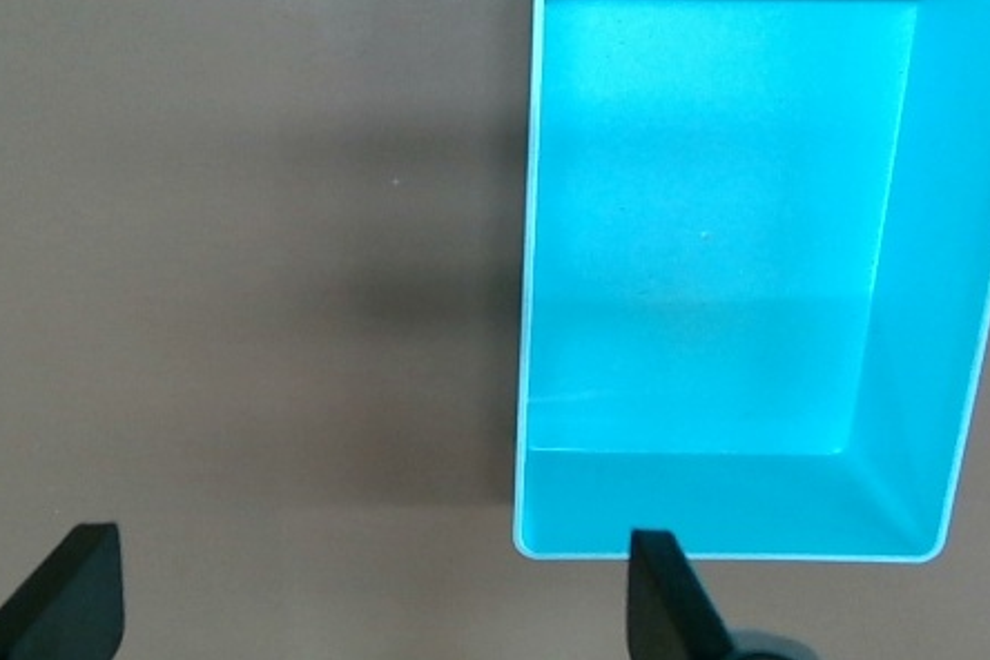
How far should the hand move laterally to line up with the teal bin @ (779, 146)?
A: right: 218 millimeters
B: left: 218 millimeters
A
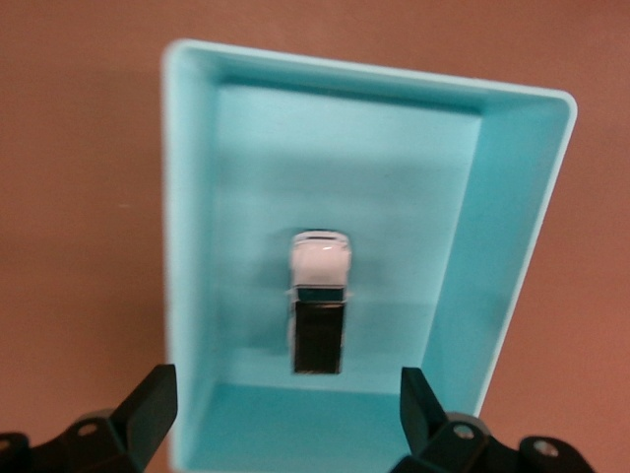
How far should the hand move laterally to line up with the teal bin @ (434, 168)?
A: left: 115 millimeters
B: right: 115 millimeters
B
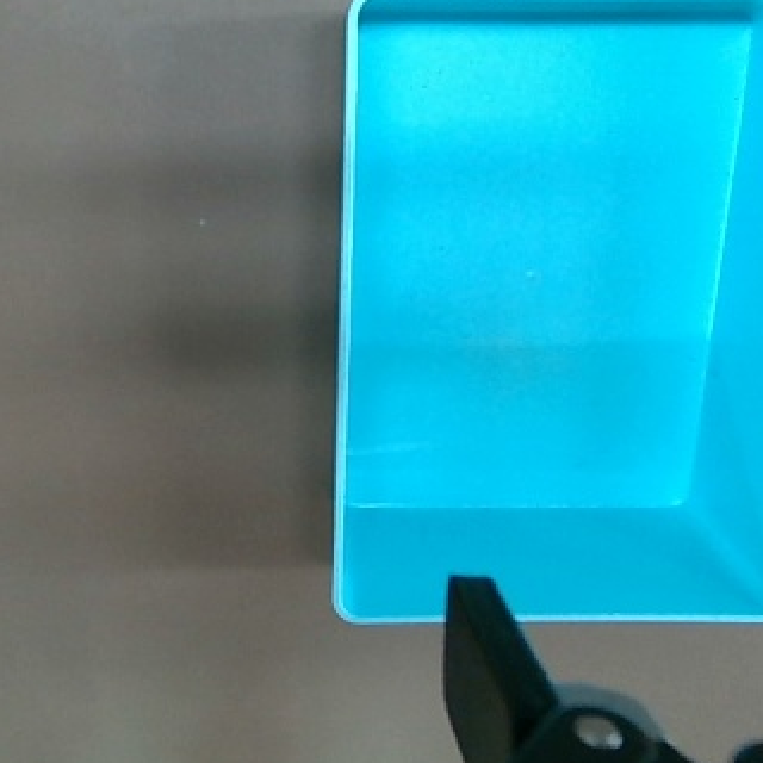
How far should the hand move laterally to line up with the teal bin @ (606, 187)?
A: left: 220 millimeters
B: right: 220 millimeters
B
